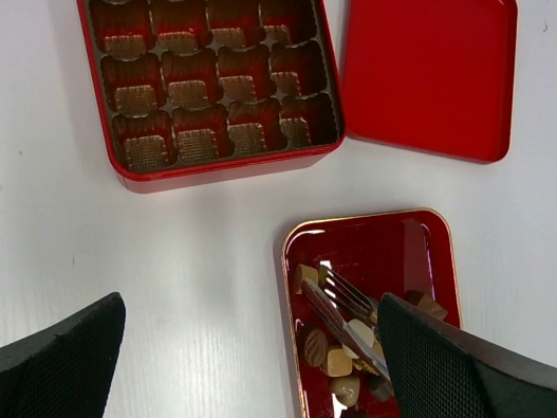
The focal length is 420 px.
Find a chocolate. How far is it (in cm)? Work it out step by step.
Position in the image: (338, 362)
Endpoints: (339, 347), (339, 377)
Apparent size = 377 − 347 = 30 px
Physical size ≈ 2.6 cm
Depth = focal length × physical size ÷ apparent size = 420 × 2.6 ÷ 30 = 36.4 cm
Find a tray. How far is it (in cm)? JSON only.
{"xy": [386, 242], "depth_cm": 38.9}
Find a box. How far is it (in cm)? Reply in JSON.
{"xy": [226, 169], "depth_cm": 30.9}
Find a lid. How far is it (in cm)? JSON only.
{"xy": [429, 74], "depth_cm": 40.4}
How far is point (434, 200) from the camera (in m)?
0.406
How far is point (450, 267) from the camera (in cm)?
38.8
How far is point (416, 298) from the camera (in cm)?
38.3
